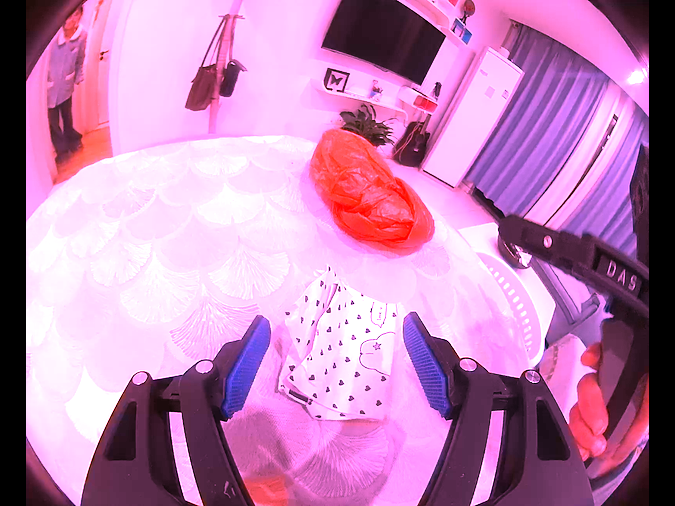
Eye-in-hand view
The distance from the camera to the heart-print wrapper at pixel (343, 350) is 134 millimeters.
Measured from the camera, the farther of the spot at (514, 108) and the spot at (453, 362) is the spot at (514, 108).
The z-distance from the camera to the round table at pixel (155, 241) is 138 millimeters.
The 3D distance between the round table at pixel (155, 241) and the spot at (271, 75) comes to 1602 millimeters.
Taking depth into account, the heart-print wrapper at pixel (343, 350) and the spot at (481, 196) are 3131 millimeters apart.
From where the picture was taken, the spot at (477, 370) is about 67 millimeters away.
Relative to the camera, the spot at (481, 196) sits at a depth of 2556 millimeters.
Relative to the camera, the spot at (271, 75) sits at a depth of 1186 millimeters.
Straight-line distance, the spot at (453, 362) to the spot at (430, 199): 2254 millimeters.
